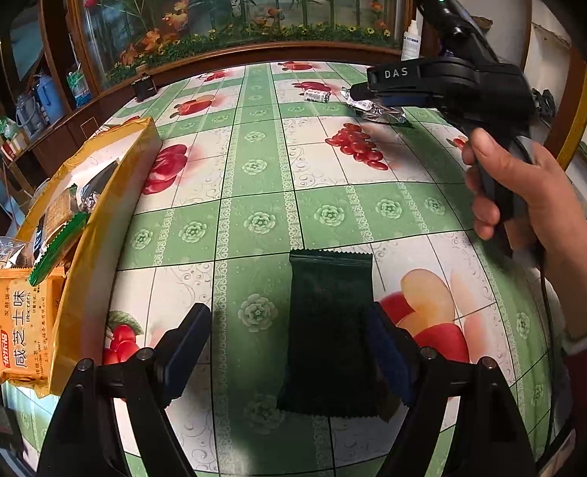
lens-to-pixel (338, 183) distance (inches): 7.5
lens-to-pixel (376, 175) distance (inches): 7.8
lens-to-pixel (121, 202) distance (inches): 6.1
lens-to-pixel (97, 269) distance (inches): 4.6
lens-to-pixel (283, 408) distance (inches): 3.8
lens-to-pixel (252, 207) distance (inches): 7.0
